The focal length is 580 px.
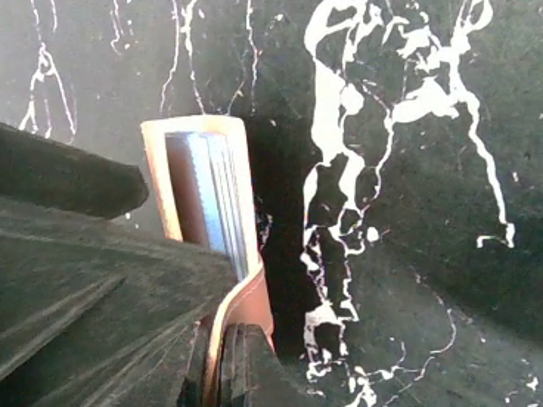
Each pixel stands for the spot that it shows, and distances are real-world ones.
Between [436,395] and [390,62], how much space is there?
109 mm

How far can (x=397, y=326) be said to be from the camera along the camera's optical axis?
0.19m

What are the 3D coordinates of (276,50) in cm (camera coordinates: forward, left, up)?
(19.6, -0.1, 4.9)

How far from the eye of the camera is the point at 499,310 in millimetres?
172

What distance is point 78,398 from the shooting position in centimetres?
13.8

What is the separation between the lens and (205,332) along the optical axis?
0.452 ft

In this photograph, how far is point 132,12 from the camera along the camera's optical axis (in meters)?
0.23

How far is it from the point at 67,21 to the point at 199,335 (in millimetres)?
178

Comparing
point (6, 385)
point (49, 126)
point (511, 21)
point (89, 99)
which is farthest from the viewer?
point (49, 126)

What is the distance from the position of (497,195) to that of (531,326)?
40 millimetres

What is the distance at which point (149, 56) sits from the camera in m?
0.23

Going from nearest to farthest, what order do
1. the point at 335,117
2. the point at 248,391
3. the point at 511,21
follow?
the point at 248,391
the point at 511,21
the point at 335,117

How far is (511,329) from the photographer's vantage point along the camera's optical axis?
0.563 ft

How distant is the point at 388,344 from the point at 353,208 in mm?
49

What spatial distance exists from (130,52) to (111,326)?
0.13 meters

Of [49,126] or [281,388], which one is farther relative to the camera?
[49,126]

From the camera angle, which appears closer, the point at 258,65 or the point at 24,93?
the point at 258,65

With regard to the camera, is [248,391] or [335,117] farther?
[335,117]

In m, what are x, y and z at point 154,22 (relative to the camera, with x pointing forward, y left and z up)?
(0.224, 0.044, 0.067)

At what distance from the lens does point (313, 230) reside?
0.672 ft

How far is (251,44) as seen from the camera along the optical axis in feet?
0.66

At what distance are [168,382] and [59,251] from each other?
0.05 meters

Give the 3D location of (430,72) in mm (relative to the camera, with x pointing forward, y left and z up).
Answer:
(169, -44, 36)
